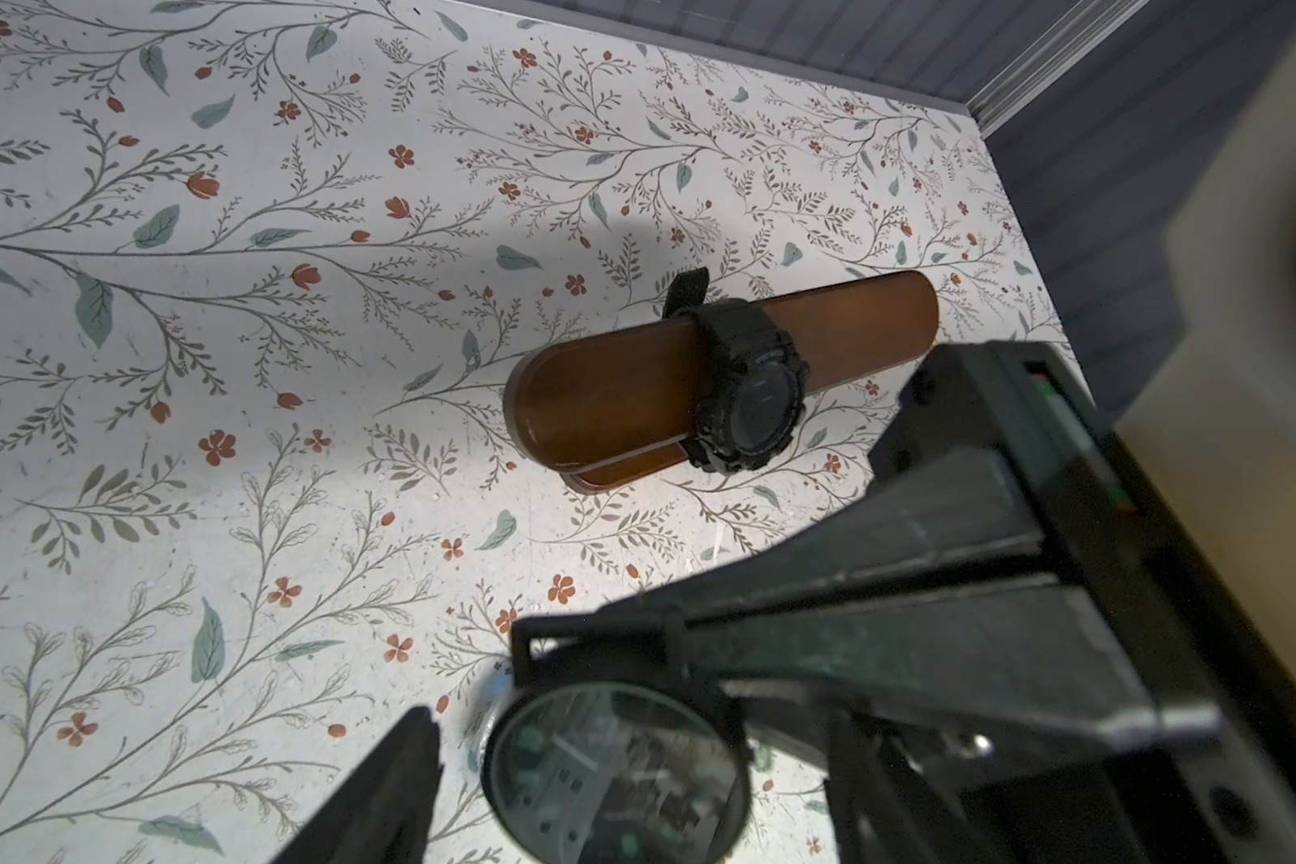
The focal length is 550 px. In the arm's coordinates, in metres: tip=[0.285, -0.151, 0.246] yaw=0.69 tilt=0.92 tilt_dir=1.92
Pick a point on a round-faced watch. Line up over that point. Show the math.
Round-faced watch: at (615, 780)
Spot straight below the gripper: (622, 731)
Gap right in the image ~ -0.006 m
Gap up in the image ~ -0.004 m
Image right, in the arm's axes = (cos(yaw), sin(yaw)) = (cos(0.69), sin(0.69)) = (0.771, 0.637)
Image up, in the arm's axes = (-sin(yaw), cos(yaw)) = (-0.637, 0.771)
Move = gap right * image right + gap up * image up = -0.006 * (0.771, 0.637) + (-0.004) * (-0.637, 0.771) = (-0.002, -0.007) m
New position = tip + move = (0.285, -0.151) + (-0.002, -0.007) = (0.283, -0.158) m
Distance to move = sqrt((-0.002)**2 + (-0.007)**2) = 0.007 m
Lined up before moving (within 0.02 m)? 0.007 < 0.02, so yes
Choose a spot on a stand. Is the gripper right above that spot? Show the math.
Stand: at (602, 397)
Spot straight below the gripper: (622, 731)
Gap right in the image ~ 0.023 m (measured parallel to the ground, though from here the point appears left of the landing spot)
Gap up in the image ~ 0.094 m
Image right, in the arm's axes = (cos(yaw), sin(yaw)) = (cos(0.69), sin(0.69)) = (0.771, 0.637)
Image up, in the arm's axes = (-sin(yaw), cos(yaw)) = (-0.637, 0.771)
Move = gap right * image right + gap up * image up = 0.023 * (0.771, 0.637) + 0.094 * (-0.637, 0.771) = (-0.042, 0.087) m
New position = tip + move = (0.285, -0.151) + (-0.042, 0.087) = (0.243, -0.064) m
Distance to move = sqrt((-0.042)**2 + 0.087**2) = 0.097 m
Lined up (within 0.02 m)? 0.097 >= 0.02, so no
